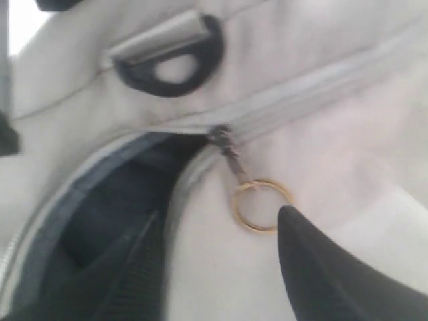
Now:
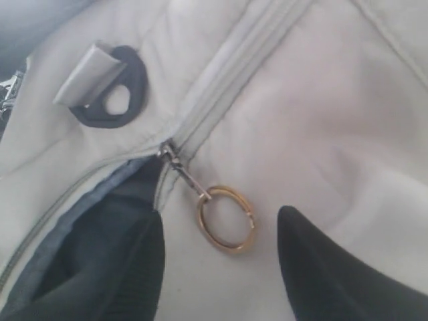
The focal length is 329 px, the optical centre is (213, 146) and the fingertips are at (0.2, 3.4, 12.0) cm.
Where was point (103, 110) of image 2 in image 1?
[152, 73]
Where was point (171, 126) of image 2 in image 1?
[230, 112]
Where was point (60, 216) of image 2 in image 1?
[74, 180]
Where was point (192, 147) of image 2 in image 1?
[247, 137]
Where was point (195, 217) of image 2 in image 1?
[229, 200]
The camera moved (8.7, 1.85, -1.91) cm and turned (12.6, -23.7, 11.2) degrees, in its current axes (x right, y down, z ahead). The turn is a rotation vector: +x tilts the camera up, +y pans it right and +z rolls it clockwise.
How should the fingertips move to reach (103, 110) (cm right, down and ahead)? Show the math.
Match in image 1: (152, 73)
Lens distortion: small
Without the rotation = (152, 73) rotated by (-12.6, 23.7, -11.2) degrees = (284, 146)
Shift in x = 284 - 103 = 181 px
Pixels from centre = 284 - 213 = 71 px
Depth = (focal length * move right - pixels from centre * move ahead) / shift = (329 * 8.7 - 71 * (-1.91)) / 181 = (2862.3 - (-135.61)) / 181 = 2997.91 / 181 = 16.6 cm
Right of the camera = (x - centre x) * depth / focal length = (103 - 213) * 16.6 / 329 = -5.6 cm
Down from the camera = (y - centre y) * depth / focal length = (110 - 146) * 16.6 / 329 = -1.8 cm
From the fingertips = (right, down, depth) - fingertips = (-5.6, -1.8, 16.6) - (0.2, 3.4, 12.0) = (-5.8, -5.2, 4.6) cm
Between the fingers? no
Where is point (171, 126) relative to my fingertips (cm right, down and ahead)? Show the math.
Match in image 1: (230, 112)
Lens distortion: small
Without the rotation = (230, 112) rotated by (-12.6, 23.7, -11.2) degrees = (377, 168)
Shift in x = 377 - 171 = 206 px
Pixels from centre = 377 - 213 = 164 px
Depth = (focal length * move right - pixels from centre * move ahead) / shift = (329 * 8.7 - 164 * (-1.91)) / 206 = (2862.3 - (-313.24)) / 206 = 3175.54 / 206 = 15.4 cm
Right of the camera = (x - centre x) * depth / focal length = (171 - 213) * 15.4 / 329 = -2.0 cm
Down from the camera = (y - centre y) * depth / focal length = (126 - 146) * 15.4 / 329 = -0.9 cm
From the fingertips = (right, down, depth) - fingertips = (-2.0, -0.9, 15.4) - (0.2, 3.4, 12.0) = (-2.2, -4.3, 3.4) cm
Between the fingers? no
